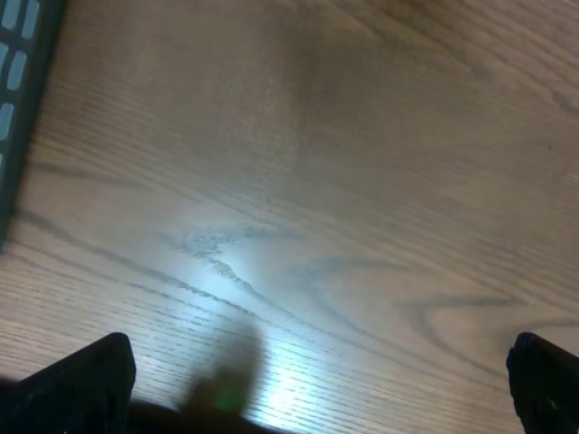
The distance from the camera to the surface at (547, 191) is 13.8 inches.
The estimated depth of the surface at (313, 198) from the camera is 13.6 inches.
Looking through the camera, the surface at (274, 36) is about 13.0 inches away.
